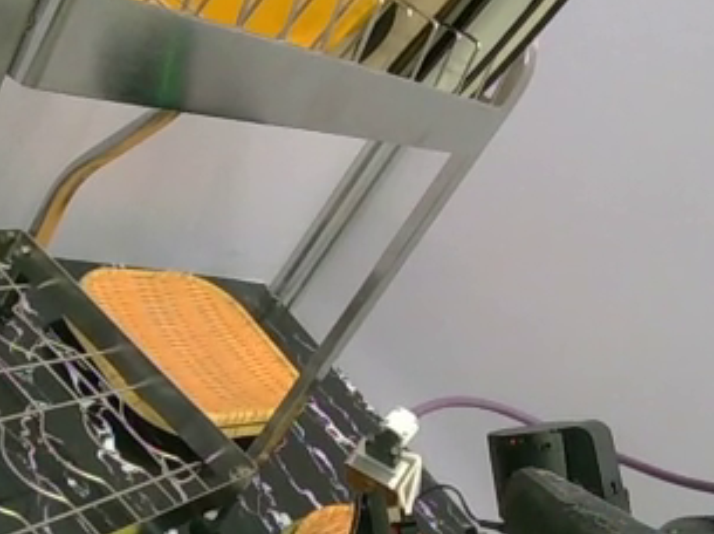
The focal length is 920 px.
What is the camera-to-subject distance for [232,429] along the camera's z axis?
756mm

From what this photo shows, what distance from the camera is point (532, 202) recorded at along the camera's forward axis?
0.963 metres

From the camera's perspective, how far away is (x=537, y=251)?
3.131 feet

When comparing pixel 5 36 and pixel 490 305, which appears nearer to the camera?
pixel 5 36

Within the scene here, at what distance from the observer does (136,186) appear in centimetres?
89.2

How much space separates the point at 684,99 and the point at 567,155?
0.115 metres

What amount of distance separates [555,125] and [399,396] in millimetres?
328

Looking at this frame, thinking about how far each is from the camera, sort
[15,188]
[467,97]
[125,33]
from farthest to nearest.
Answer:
[15,188] > [467,97] > [125,33]

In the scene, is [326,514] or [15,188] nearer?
[326,514]

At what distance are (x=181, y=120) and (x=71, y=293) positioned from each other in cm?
23.7

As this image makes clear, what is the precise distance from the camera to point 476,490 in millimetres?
948

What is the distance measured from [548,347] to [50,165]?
20.10 inches

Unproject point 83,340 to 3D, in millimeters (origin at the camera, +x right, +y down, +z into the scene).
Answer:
(-229, 61, 743)

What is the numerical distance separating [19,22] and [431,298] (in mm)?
811

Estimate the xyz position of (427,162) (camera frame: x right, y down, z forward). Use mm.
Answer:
(75, -112, 1044)

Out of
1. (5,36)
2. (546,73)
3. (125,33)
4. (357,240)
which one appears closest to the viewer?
(5,36)

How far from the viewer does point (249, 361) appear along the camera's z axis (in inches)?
33.84

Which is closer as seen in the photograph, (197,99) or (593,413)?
(197,99)

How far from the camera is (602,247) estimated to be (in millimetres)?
916

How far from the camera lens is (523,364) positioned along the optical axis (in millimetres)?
946

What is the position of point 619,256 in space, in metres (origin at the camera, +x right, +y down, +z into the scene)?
(0.247, -0.007, 0.906)

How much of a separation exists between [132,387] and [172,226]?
0.305m

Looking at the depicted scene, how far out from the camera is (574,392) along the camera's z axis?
913 millimetres
